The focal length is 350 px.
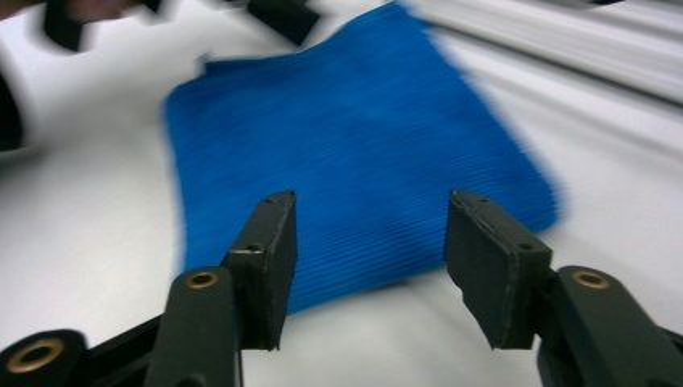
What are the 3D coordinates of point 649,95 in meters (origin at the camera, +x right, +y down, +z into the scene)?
(0.150, -0.047, 0.168)

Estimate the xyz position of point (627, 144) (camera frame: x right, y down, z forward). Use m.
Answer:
(0.130, -0.022, 0.157)

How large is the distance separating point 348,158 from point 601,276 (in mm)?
127

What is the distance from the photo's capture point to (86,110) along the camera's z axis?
0.25m

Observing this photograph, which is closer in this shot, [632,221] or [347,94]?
[632,221]

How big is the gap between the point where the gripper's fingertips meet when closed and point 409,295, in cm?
4.8

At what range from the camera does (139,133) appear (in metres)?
0.22

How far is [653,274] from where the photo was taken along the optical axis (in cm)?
12.8

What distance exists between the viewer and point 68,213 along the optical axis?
198 mm

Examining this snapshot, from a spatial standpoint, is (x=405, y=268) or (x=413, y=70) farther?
(x=413, y=70)

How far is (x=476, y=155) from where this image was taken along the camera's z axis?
16.5cm

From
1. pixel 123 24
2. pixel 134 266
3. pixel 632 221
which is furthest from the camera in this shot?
pixel 123 24

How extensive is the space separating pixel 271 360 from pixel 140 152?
0.15 metres

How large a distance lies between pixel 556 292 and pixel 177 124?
21.6cm

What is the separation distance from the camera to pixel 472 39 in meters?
0.21

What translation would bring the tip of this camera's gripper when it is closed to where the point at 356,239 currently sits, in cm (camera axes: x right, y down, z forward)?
(-0.2, 1.3, 3.8)

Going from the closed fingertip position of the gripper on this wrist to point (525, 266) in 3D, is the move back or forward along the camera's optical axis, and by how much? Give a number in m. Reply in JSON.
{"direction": "back", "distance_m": 0.045}

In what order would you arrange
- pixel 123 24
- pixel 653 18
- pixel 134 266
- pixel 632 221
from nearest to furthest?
pixel 632 221, pixel 134 266, pixel 653 18, pixel 123 24

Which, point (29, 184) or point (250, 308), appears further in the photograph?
point (29, 184)

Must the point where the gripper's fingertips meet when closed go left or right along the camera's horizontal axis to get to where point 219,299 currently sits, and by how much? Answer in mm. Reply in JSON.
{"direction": "left", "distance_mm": 30}

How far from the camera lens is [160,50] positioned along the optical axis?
10.68 inches

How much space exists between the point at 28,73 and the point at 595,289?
39.9 cm

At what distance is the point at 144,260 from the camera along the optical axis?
172 mm

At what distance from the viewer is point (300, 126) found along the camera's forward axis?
0.646 feet

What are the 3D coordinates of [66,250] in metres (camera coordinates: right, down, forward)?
(-0.145, 0.031, 0.184)

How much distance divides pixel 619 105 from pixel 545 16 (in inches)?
3.09

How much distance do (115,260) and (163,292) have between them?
3.7cm
